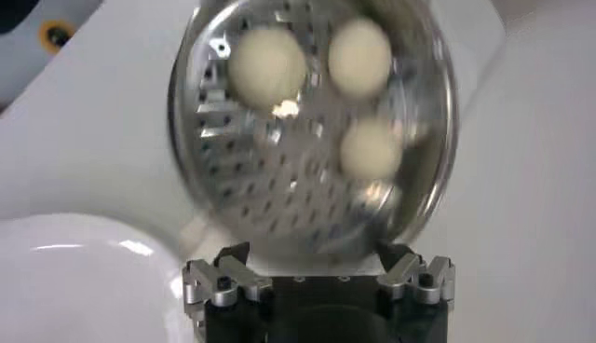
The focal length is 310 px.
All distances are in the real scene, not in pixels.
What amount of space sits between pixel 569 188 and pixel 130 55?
2.071 feet

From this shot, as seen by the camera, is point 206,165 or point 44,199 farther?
point 44,199

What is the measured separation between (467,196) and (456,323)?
8.78 inches

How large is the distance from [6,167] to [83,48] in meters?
0.16

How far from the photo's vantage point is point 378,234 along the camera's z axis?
0.35m

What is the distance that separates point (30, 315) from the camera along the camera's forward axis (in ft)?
1.17

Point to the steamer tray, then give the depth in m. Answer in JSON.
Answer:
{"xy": [280, 187], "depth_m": 0.330}

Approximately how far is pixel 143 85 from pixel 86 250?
21.9 centimetres

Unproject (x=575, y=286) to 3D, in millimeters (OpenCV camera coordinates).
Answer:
(337, 134, 373)

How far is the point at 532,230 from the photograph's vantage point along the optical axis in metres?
0.44

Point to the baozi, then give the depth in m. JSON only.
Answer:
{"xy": [267, 64], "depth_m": 0.271}

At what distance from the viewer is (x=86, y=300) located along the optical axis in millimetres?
378

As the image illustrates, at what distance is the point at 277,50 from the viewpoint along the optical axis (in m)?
0.27

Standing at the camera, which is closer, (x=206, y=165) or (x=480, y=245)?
(x=206, y=165)

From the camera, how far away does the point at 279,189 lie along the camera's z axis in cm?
33.0

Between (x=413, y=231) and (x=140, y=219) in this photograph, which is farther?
(x=140, y=219)

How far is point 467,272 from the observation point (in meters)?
0.48

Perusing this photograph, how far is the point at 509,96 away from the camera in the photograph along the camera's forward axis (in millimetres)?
607

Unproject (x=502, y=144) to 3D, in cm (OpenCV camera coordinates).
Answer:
(37.1, -5.9, 55.9)
